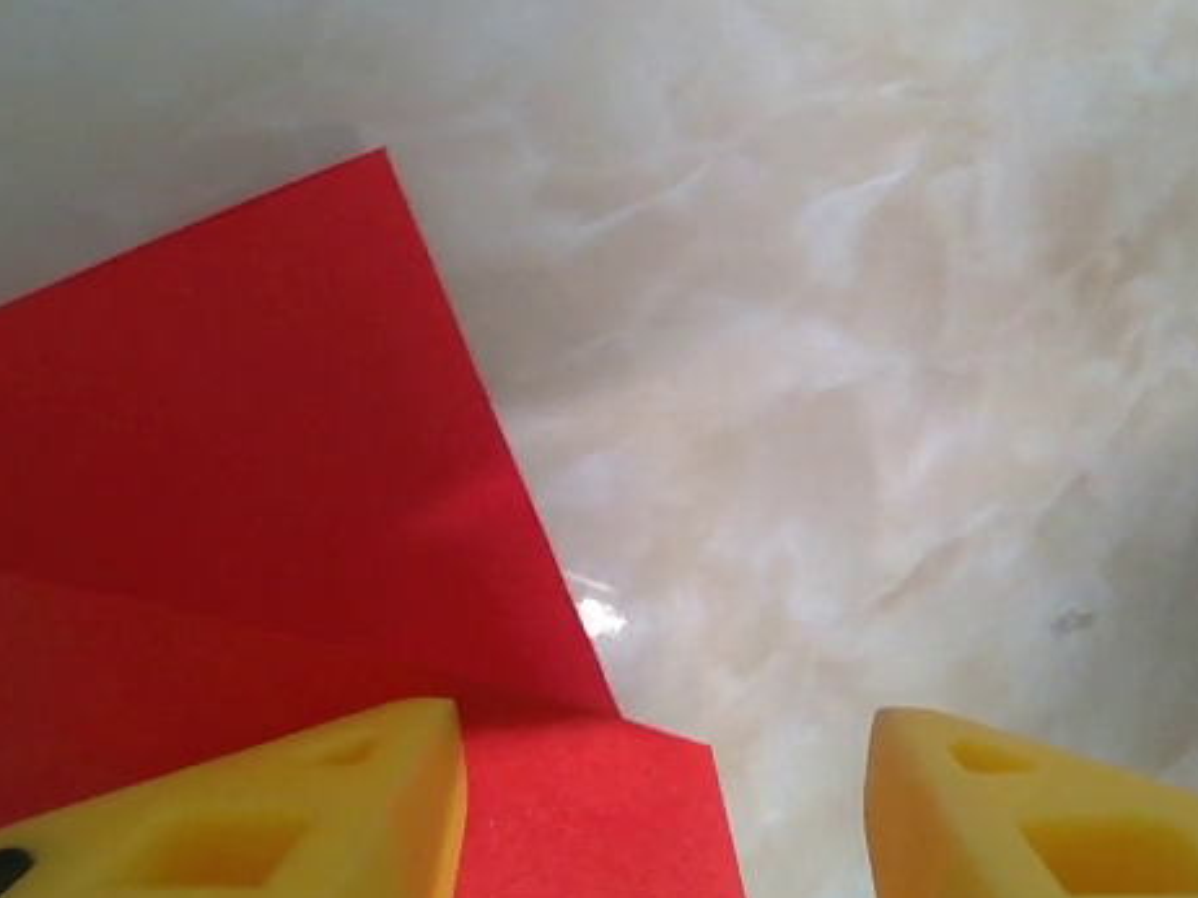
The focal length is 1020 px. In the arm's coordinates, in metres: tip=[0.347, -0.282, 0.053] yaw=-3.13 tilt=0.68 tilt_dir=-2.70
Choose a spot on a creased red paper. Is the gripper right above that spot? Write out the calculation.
Creased red paper: at (159, 450)
Where the gripper would land: (496, 625)
Offset right in the picture ≈ -0.034 m
Offset up in the picture ≈ 0.025 m
Picture right, in the arm's axes = (cos(yaw), sin(yaw)) = (cos(-3.13), sin(-3.13)) = (-1.000, -0.012)
Picture up, in the arm's axes = (-sin(yaw), cos(yaw)) = (0.012, -1.000)
Move = offset right × picture right + offset up × picture up = -0.034 × (-1.000, -0.012) + 0.025 × (0.012, -1.000) = (0.034, -0.025) m
New position = tip + move = (0.347, -0.282) + (0.034, -0.025) = (0.381, -0.307) m
Distance to move = √(0.034² + (-0.025)²) = 0.042 m
Lined up (within 0.02 m)? 0.042 ≥ 0.02, so no
